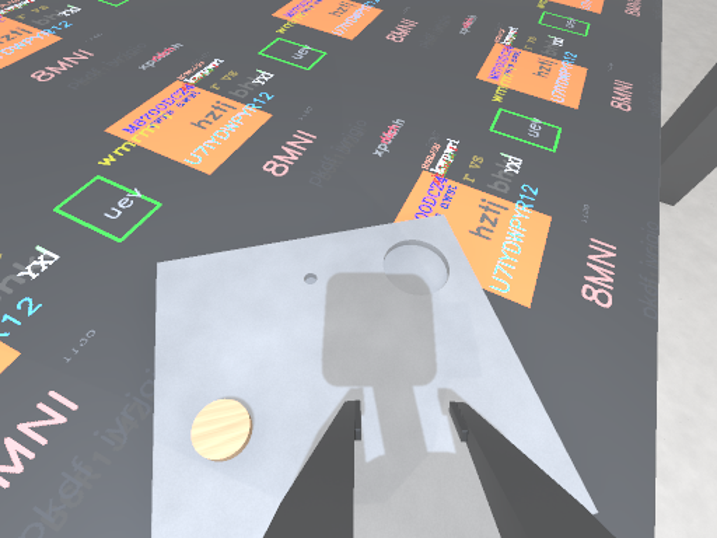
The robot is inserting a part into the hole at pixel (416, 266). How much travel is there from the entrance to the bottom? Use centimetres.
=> approx. 0.5 cm
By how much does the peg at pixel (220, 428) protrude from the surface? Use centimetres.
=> approx. 0.7 cm
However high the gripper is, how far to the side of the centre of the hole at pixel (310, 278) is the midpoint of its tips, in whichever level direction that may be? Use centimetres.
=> approx. 8.7 cm
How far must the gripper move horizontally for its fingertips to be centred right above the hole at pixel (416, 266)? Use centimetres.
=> approx. 8.9 cm
